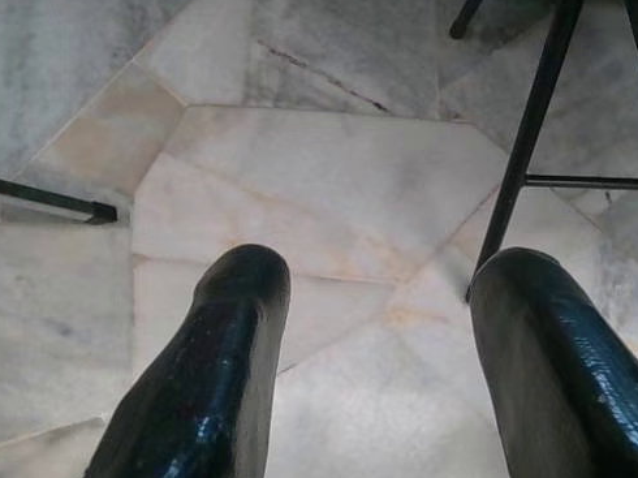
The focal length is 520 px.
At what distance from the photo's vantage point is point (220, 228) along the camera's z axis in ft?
2.303

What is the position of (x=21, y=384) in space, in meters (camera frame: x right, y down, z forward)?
(-0.359, 0.177, 0.642)

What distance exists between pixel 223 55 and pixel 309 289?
37.3cm

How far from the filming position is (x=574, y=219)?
73.1 centimetres

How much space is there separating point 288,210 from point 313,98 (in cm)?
17.5

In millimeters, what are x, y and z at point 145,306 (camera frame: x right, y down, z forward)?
(-219, 86, 670)

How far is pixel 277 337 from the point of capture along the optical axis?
0.315 ft

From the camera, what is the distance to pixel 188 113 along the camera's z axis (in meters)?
0.755

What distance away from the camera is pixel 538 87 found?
1.610 feet

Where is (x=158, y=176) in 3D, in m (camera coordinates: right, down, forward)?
(-0.218, -0.084, 0.726)

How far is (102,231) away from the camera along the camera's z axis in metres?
0.702

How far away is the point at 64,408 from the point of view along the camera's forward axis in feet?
2.074

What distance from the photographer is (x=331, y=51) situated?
792 millimetres

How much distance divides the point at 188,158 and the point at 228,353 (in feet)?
2.299

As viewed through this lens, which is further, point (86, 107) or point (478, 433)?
point (86, 107)

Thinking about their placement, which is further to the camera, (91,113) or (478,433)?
(91,113)

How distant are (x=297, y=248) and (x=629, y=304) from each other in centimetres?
46.1

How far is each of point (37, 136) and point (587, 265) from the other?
0.786 metres

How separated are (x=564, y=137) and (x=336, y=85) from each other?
34.4cm

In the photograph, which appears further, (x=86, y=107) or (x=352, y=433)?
(x=86, y=107)

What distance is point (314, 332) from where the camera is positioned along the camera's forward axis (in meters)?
0.660
